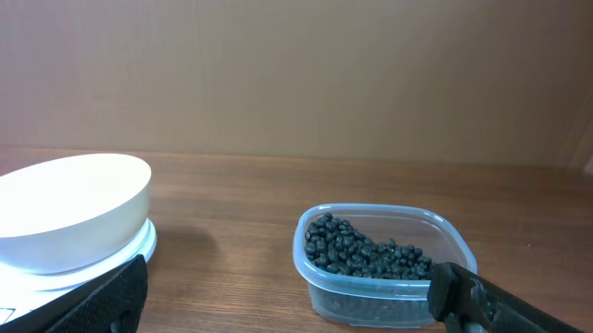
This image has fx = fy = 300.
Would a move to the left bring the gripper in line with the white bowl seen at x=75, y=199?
Yes.
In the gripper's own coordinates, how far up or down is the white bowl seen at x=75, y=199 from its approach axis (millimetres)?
Down 124 mm.
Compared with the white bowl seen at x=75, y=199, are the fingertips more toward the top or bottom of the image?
Bottom.
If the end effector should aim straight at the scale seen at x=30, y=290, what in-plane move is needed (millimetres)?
Left 248 mm and down 152 mm.
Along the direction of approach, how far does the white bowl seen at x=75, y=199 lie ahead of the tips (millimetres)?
251 mm.
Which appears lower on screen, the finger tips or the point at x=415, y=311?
The point at x=415, y=311.
